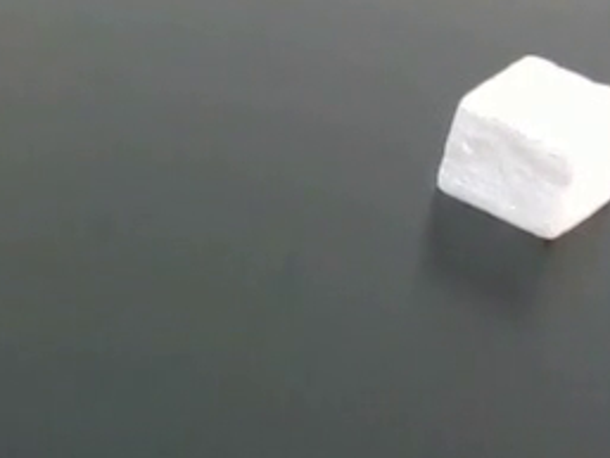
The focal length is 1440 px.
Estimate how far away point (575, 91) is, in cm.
37.4
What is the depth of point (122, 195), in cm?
37.5
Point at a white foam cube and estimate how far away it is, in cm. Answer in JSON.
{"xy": [542, 143], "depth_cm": 36.1}
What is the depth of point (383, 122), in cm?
41.5
